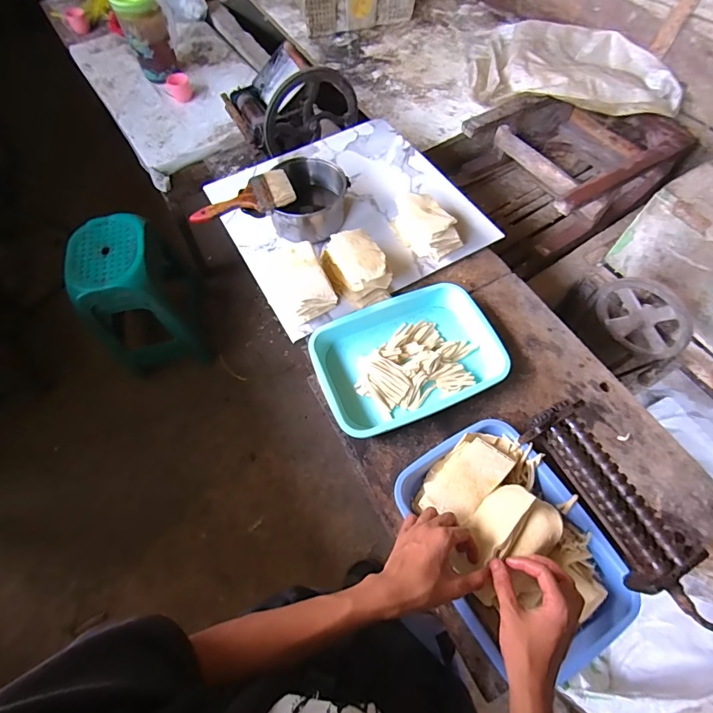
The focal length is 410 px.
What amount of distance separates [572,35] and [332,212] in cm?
133.6

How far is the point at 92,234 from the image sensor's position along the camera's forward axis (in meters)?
1.38

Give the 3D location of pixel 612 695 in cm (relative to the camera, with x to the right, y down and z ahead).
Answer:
(62.4, 82.6, 100.7)

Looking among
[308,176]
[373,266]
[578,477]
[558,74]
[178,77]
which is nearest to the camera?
[578,477]

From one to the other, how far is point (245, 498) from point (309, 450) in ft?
0.92

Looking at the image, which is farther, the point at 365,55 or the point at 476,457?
the point at 365,55

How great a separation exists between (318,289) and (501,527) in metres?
0.47

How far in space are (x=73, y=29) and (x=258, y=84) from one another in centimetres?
142.6

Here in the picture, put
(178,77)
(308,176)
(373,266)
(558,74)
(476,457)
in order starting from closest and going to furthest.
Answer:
(476,457) → (373,266) → (308,176) → (558,74) → (178,77)

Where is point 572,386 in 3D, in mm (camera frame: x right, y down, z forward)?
(379, 52, 724)

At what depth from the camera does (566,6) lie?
59.30 inches

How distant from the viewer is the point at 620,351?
3.447 ft

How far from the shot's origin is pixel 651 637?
1060 mm

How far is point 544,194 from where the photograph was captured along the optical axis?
4.911 ft

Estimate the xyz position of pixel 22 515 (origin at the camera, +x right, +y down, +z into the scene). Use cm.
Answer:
(-116.7, 55.6, 144.4)

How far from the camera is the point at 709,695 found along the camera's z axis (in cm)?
100.5

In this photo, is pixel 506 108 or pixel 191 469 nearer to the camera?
pixel 506 108

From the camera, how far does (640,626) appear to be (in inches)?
42.21

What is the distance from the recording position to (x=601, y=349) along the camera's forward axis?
3.544ft

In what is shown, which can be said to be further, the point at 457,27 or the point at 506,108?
the point at 457,27

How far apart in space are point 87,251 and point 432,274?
116.4cm

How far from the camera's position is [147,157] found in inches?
57.81

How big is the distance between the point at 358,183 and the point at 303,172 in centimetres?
14.7
